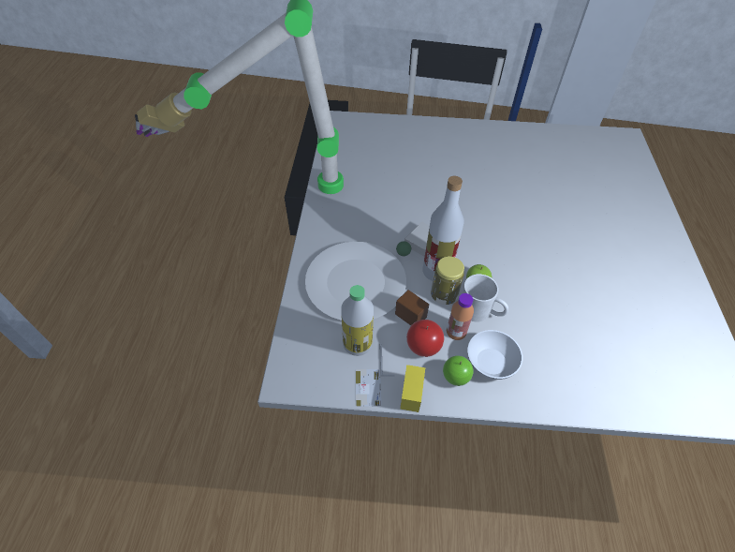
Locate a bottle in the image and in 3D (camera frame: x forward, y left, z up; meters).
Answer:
[357,321], at (0.989, 0.021, -0.093)

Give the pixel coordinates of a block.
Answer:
[413, 388]

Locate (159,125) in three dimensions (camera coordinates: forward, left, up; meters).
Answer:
(1.242, 0.529, 0.384)

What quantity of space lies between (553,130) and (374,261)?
84.5 centimetres

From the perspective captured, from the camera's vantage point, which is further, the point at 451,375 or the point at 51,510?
the point at 51,510

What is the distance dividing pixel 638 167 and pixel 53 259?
2.62 metres

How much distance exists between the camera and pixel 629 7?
2.27 metres

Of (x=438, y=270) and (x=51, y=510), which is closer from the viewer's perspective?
(x=438, y=270)

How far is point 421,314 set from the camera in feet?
3.67

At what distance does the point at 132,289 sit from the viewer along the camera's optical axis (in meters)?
2.35

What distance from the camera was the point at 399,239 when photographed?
1322 millimetres

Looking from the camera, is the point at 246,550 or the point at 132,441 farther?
the point at 132,441

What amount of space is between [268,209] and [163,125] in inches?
57.13

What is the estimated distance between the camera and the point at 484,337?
1.11m

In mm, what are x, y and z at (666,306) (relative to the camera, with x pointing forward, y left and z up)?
(1193, -736, -76)

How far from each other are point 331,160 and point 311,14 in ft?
1.26

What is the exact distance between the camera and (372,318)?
1.01 m

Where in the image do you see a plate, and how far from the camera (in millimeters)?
(352, 270), 1248 millimeters

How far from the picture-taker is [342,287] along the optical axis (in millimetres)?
1214

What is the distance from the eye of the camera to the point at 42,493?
1.78 metres
